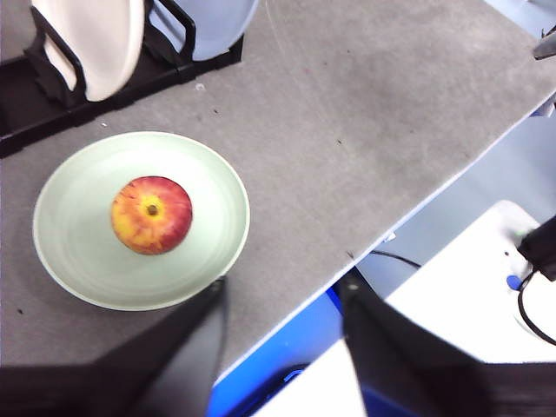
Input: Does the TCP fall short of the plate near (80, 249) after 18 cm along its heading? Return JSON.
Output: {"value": true}
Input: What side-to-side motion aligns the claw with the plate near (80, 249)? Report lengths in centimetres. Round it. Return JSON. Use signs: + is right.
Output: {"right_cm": -19}
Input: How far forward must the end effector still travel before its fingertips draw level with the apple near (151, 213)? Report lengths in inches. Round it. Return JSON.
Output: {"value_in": 8}
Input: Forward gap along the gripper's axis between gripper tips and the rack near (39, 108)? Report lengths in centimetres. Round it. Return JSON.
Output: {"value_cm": 34}
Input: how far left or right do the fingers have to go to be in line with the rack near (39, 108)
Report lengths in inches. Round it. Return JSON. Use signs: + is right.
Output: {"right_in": -11}
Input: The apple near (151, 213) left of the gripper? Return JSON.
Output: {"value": true}
